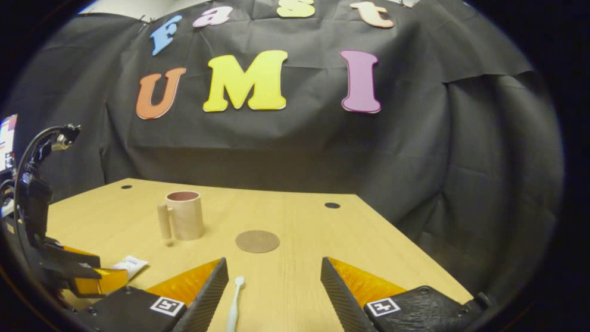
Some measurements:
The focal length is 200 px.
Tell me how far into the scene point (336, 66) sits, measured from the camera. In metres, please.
Somewhere near 0.647 metres.

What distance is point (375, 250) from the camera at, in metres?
Depth: 0.317 metres.

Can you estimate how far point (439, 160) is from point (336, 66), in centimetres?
Best guess: 60.6 centimetres.

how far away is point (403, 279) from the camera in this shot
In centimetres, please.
21.3 centimetres from the camera.

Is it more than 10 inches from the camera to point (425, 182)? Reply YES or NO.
YES

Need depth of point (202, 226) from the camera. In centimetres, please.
The depth is 33.0 centimetres.

